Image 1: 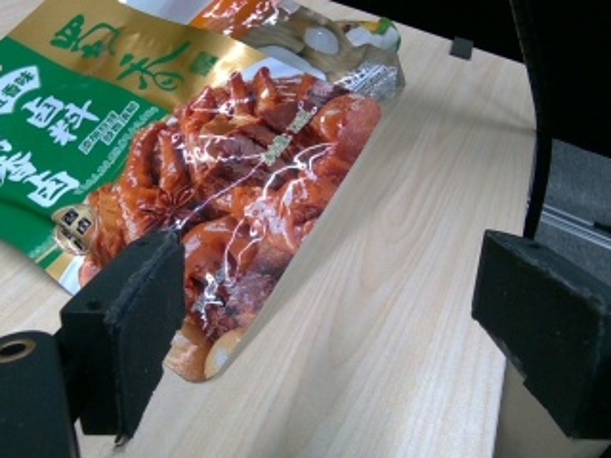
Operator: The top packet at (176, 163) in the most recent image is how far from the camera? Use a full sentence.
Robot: The top packet at (176, 163) in the most recent image appears at a camera distance of 20.2 centimetres.
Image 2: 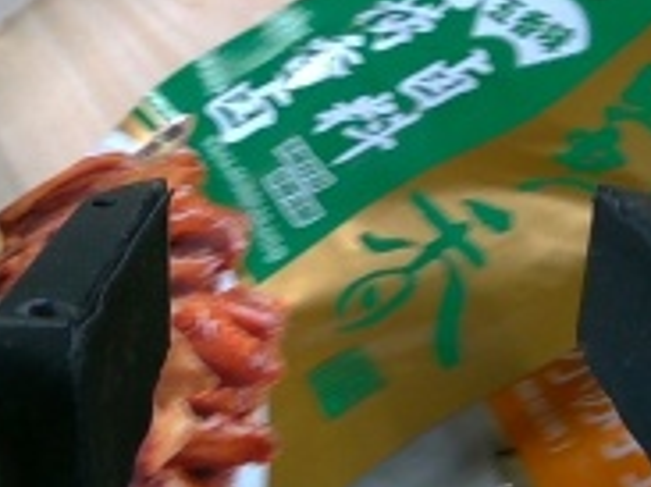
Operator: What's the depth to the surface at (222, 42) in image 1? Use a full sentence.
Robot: The depth at the surface at (222, 42) in image 1 is 23.2 centimetres.
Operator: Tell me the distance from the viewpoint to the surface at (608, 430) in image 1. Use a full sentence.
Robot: The depth at the surface at (608, 430) in image 1 is 6.9 centimetres.
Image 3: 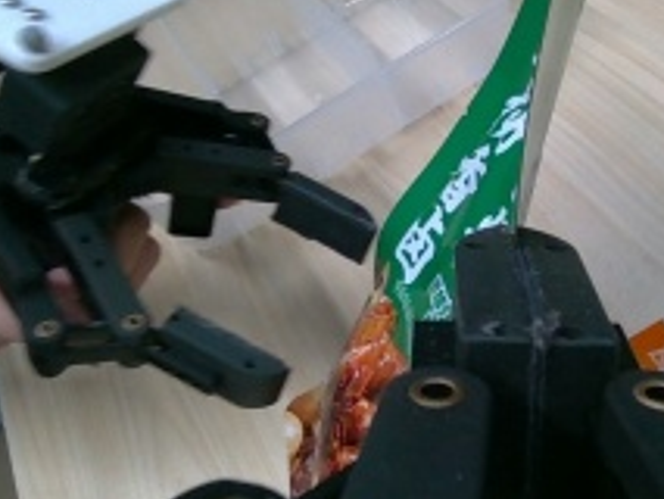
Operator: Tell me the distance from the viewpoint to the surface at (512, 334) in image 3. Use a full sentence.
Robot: The surface at (512, 334) in image 3 sits 7.5 centimetres from the camera.
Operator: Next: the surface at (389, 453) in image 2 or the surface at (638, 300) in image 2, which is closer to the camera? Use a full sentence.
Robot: Of the surface at (389, 453) in image 2 and the surface at (638, 300) in image 2, the lower depth value goes to the surface at (638, 300) in image 2.
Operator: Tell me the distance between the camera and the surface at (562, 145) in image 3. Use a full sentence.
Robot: The depth at the surface at (562, 145) in image 3 is 33.4 centimetres.
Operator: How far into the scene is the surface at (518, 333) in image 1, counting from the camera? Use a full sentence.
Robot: From the lens, the surface at (518, 333) in image 1 is about 8.5 centimetres away.
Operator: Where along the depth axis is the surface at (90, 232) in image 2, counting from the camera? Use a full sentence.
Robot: The surface at (90, 232) in image 2 appears at a camera distance of 8.5 centimetres.
